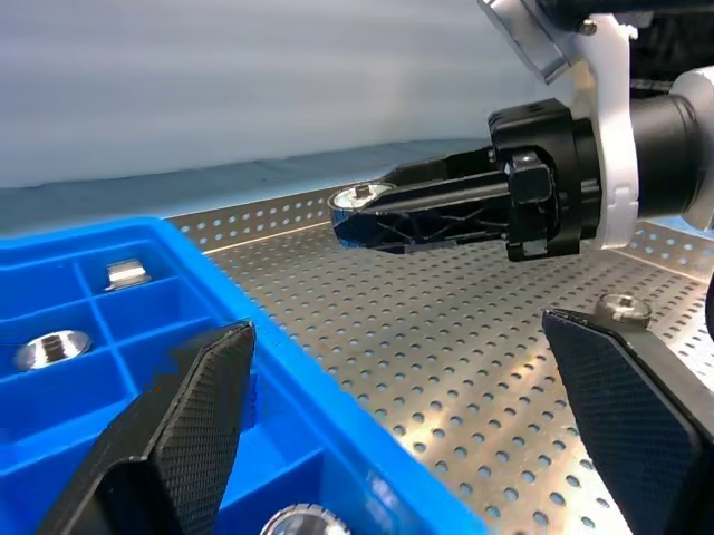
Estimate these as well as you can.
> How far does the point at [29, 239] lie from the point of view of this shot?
~11.0 inches
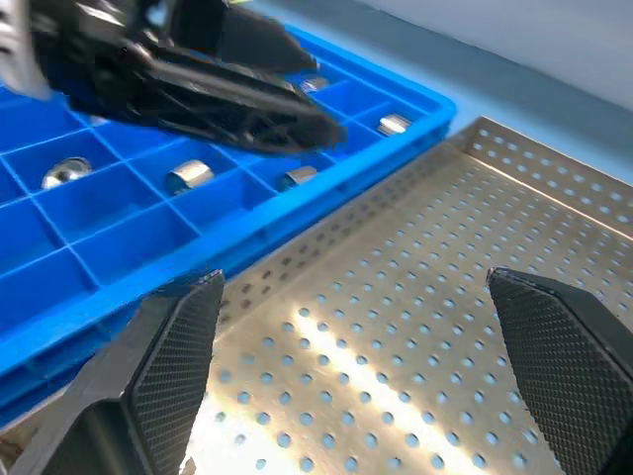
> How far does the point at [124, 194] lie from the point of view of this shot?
~10.9 inches
